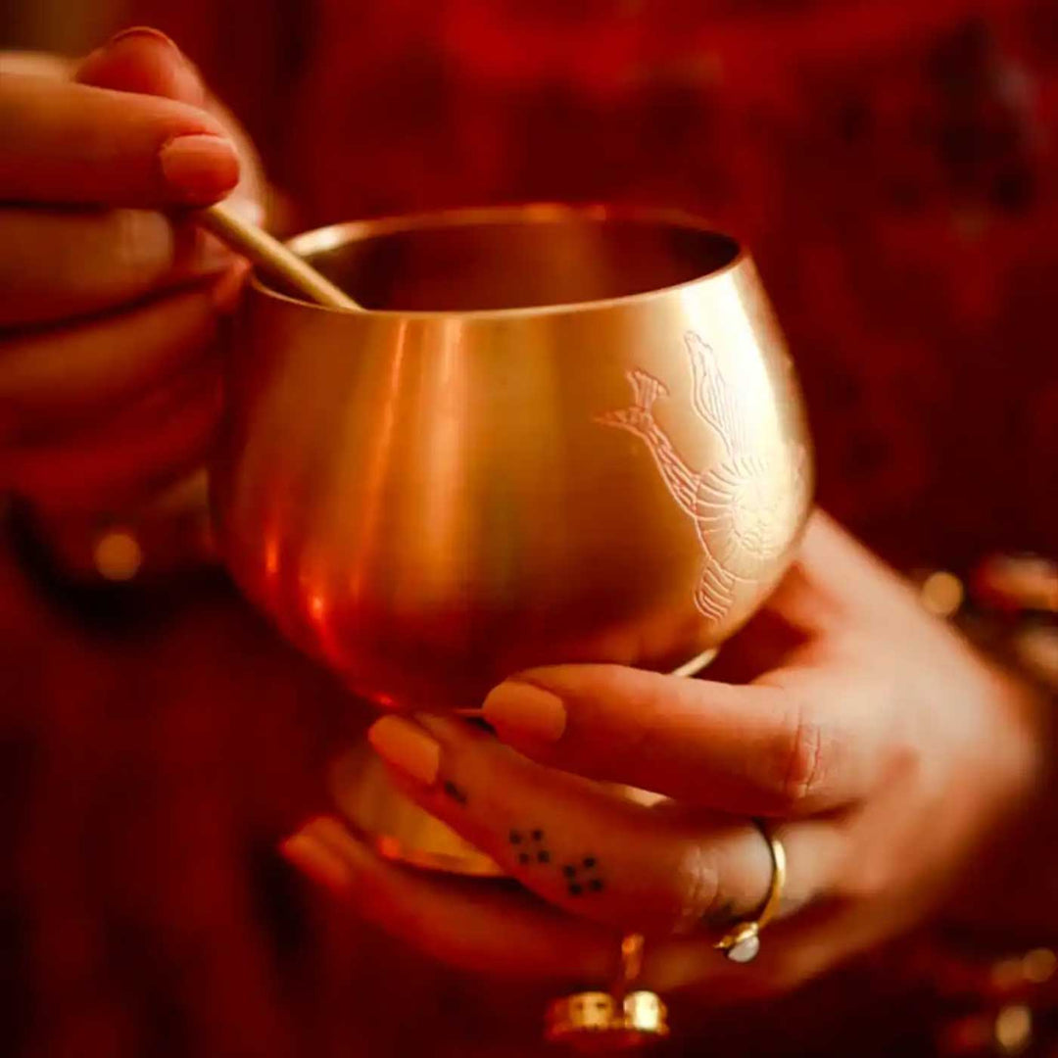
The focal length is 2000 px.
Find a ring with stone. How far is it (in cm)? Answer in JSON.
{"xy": [751, 929], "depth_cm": 32.9}
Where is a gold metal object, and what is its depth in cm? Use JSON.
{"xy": [510, 466], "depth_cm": 28.3}
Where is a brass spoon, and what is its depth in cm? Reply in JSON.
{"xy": [273, 257], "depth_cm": 30.9}
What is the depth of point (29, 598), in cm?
46.1
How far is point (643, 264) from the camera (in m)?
0.350
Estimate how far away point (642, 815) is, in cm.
31.6
